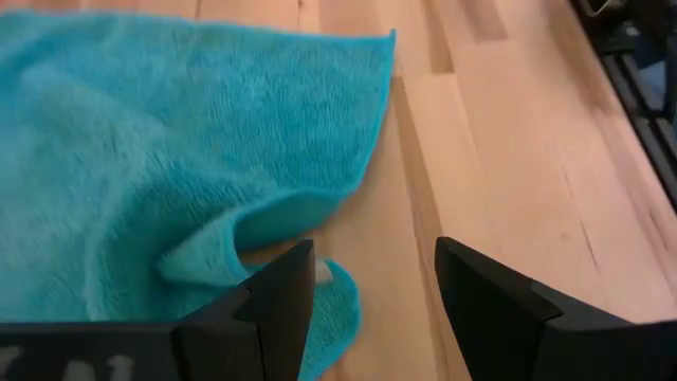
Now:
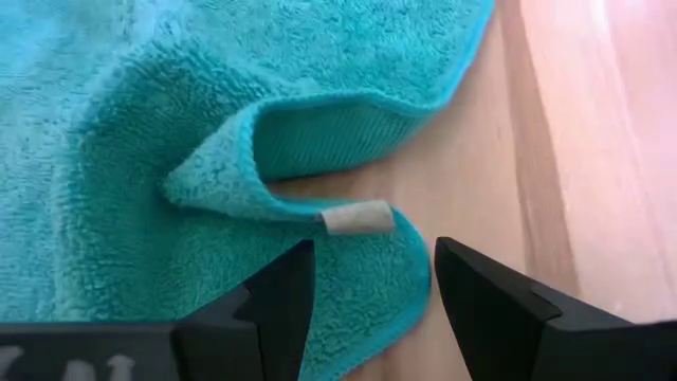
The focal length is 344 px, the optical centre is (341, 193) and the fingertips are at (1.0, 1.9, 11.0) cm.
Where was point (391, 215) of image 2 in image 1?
[329, 270]
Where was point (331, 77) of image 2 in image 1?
[276, 163]
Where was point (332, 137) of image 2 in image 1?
[284, 219]
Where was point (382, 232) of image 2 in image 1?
[325, 282]
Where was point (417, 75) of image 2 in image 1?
[338, 157]
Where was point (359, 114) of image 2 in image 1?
[302, 204]
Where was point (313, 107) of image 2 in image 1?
[273, 208]
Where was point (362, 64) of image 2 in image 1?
[297, 150]
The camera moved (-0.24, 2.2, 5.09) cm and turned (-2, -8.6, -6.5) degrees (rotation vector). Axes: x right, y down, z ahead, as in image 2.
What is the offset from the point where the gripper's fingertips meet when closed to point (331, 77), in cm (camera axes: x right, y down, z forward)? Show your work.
Same point in image 1: (276, 163)
Lens distortion: small
Corrected for the turn = (276, 163) rotated by (2, 8.6, 6.5) degrees = (333, 147)
Shift in y = 147 - 77 = 70 px
Pixels from centre = 147 - 193 = -46 px
Depth = (focal length · move down - pixels from centre · move ahead) / shift = (344 · 2.2 - (-46) · 5.09) / 70 = (756.8 - (-234.14)) / 70 = 990.94 / 70 = 14.2 cm
Right of the camera = (x - centre x) · depth / focal length = (331 - 341) · 14.2 / 344 = -0.4 cm
Down from the camera = (y - centre y) · depth / focal length = (77 - 193) · 14.2 / 344 = -4.8 cm
Offset = (right, down, depth) - fingertips = (-0.4, -4.8, 14.2) - (1.0, 1.9, 11.0) = (-1.4, -6.7, 3.2) cm
Is that point where the fingertips would close? no
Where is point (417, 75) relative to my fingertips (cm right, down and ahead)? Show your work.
Same point in image 1: (338, 157)
Lens distortion: small
Corrected for the turn = (338, 157) rotated by (2, 8.6, 6.5) degrees = (395, 147)
Shift in y = 147 - 75 = 72 px
Pixels from centre = 147 - 193 = -46 px
Depth = (focal length · move down - pixels from centre · move ahead) / shift = (344 · 2.2 - (-46) · 5.09) / 72 = (756.8 - (-234.14)) / 72 = 990.94 / 72 = 13.8 cm
Right of the camera = (x - centre x) · depth / focal length = (417 - 341) · 13.8 / 344 = 3.0 cm
Down from the camera = (y - centre y) · depth / focal length = (75 - 193) · 13.8 / 344 = -4.7 cm
Offset = (right, down, depth) - fingertips = (3.0, -4.7, 13.8) - (1.0, 1.9, 11.0) = (2.0, -6.6, 2.8) cm
Is that point where the fingertips would close? no
